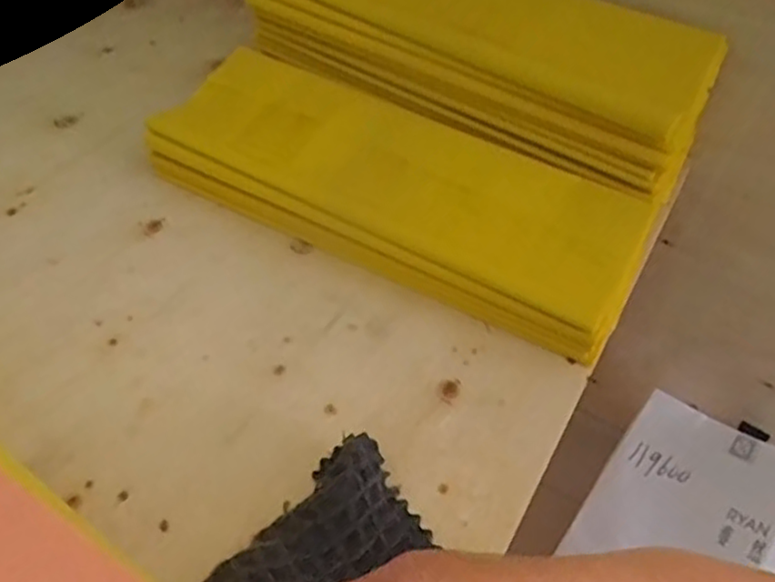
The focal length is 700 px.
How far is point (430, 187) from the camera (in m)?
0.50
